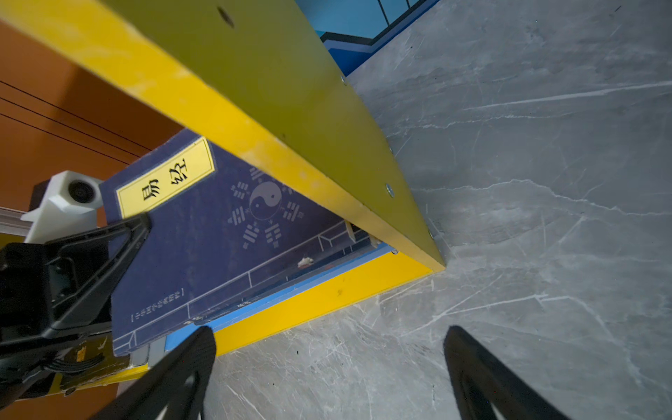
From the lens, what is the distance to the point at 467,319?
0.762 ft

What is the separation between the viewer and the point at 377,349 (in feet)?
0.886

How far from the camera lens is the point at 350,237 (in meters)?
0.127

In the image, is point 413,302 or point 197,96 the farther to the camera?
point 413,302

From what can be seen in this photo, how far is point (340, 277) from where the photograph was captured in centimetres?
31.2

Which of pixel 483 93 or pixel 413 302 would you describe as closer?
pixel 413 302

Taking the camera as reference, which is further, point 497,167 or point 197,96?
point 497,167

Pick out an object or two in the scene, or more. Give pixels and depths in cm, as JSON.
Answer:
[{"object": "yellow label", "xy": [165, 178], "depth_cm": 18.5}]

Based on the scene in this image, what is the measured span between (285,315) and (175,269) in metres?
0.219

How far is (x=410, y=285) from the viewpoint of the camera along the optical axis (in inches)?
10.68

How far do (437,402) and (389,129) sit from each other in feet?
1.020

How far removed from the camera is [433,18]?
0.372 m

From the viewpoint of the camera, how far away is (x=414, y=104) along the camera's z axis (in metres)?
0.343

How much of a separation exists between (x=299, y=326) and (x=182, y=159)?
0.262 meters

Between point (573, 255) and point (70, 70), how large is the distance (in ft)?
2.259

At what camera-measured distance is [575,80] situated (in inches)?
9.50

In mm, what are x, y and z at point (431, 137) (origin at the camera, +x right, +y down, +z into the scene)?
(137, -83, 313)

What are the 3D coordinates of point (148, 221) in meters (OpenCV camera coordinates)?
(-0.138, 0.013, 0.181)
